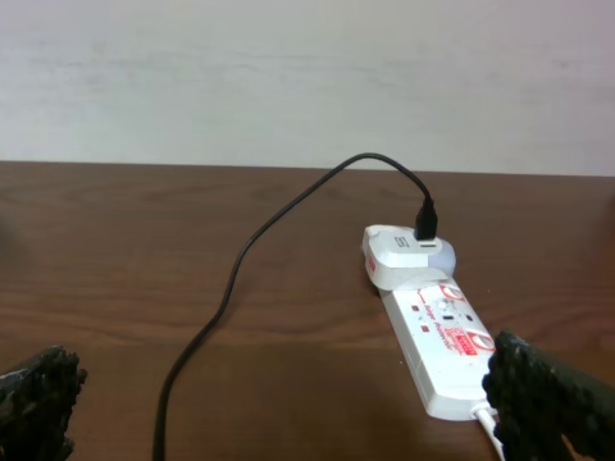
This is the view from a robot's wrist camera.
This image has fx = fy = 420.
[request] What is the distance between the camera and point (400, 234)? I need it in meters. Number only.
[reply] 0.365
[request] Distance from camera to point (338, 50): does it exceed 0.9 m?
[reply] Nope
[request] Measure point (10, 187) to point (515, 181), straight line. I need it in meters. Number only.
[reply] 0.713
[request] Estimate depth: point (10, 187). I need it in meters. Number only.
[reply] 0.506
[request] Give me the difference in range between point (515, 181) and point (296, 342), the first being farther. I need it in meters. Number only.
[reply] 0.322
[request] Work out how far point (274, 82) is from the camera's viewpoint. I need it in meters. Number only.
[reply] 0.561
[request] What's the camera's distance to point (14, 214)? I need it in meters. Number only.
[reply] 0.453
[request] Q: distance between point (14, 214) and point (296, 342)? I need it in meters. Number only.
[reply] 0.370
